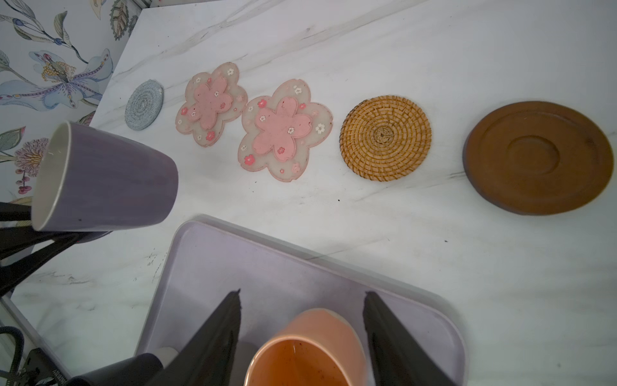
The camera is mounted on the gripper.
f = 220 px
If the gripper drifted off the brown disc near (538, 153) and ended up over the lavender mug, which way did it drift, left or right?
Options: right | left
left
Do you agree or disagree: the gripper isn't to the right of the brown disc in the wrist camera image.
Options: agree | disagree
agree
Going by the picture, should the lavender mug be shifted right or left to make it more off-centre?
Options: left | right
left
